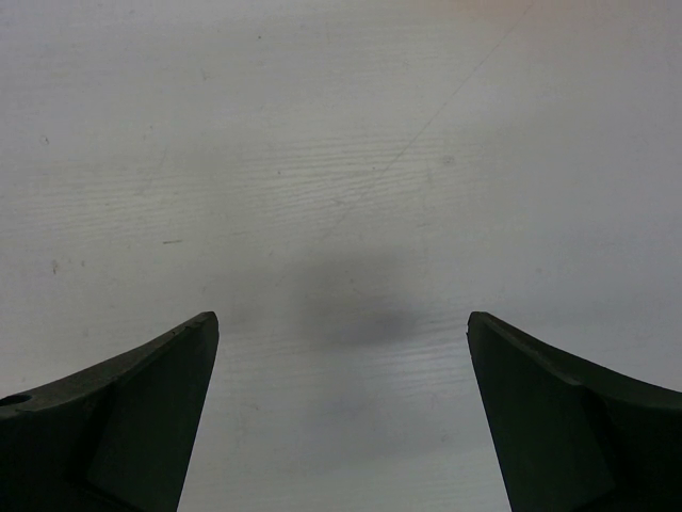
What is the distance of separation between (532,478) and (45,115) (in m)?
0.256

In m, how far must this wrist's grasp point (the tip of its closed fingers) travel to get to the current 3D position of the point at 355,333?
0.072

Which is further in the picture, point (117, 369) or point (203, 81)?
point (203, 81)

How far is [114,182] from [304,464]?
0.177 meters

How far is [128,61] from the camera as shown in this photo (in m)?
0.204

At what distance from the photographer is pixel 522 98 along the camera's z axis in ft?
0.687

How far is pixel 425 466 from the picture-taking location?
0.741 ft

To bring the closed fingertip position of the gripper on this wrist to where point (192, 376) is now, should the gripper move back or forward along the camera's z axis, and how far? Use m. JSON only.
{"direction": "back", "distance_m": 0.027}

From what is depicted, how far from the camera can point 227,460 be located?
224 millimetres

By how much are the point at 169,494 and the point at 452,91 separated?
203 mm

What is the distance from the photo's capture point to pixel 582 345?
22.2 centimetres

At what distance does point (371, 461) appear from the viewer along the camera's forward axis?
22.5cm

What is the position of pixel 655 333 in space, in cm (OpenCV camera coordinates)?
(16.5, 3.8, 22.3)

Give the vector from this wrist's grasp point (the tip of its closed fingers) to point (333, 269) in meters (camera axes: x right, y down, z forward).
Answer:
(-0.007, -0.015, 0.067)

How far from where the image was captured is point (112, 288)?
0.215m

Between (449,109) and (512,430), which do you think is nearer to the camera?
(512,430)

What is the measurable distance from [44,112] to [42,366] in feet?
0.427

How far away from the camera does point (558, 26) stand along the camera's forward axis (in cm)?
20.5

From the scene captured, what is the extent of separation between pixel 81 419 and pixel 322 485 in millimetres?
183

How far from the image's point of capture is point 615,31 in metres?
0.206

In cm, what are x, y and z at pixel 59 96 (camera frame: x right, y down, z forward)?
(-14.4, -8.3, 20.6)

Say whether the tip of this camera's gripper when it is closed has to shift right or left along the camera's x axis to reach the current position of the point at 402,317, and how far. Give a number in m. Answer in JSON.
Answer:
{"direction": "right", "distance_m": 0.029}

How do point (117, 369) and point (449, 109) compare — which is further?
point (449, 109)

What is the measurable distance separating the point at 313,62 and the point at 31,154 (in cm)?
14.9

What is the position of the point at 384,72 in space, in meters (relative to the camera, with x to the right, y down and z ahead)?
(0.017, -0.095, 0.207)
